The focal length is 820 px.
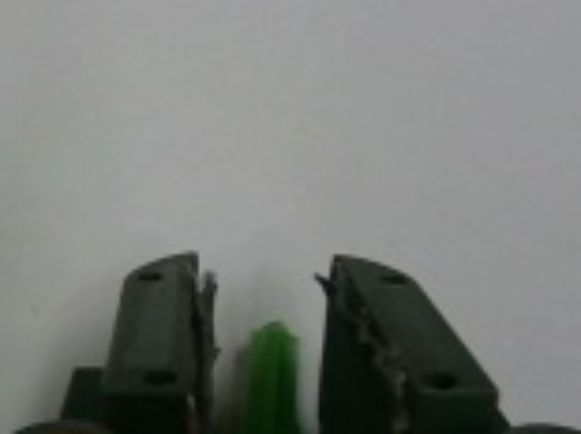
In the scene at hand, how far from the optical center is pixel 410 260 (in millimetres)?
132

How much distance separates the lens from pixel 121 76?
0.14 m

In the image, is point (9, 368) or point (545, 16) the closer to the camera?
point (9, 368)

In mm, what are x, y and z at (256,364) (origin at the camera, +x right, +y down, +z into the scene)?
(-5, 20, 106)

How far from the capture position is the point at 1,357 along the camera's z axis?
0.11 metres

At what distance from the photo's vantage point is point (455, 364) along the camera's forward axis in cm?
7.7

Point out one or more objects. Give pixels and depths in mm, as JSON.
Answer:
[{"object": "ungripped green plug", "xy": [264, 413], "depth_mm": 101}]

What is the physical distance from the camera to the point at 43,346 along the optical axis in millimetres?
109

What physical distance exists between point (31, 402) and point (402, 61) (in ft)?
0.29

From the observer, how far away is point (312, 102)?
142mm

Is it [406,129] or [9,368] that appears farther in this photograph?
[406,129]

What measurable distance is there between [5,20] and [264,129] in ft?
0.15

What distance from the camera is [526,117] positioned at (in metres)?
0.15

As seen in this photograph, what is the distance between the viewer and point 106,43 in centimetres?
13.7

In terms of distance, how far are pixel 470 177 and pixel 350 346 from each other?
6.3 centimetres

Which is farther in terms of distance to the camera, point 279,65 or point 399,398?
point 279,65

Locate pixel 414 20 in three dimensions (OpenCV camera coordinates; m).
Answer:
(0.022, -0.035, 0.156)
